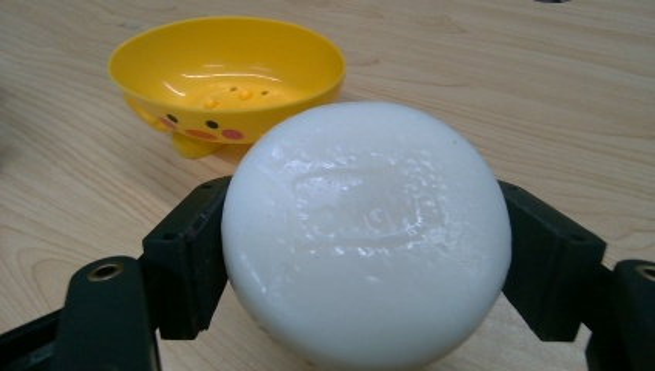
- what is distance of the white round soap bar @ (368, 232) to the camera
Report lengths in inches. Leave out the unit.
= 2.7
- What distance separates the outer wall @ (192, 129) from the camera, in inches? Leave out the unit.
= 6.3
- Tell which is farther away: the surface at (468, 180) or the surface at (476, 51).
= surface at (476, 51)
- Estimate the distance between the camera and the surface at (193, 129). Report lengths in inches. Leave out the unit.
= 6.3
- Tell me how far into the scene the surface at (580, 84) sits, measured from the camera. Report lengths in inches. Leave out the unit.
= 8.6
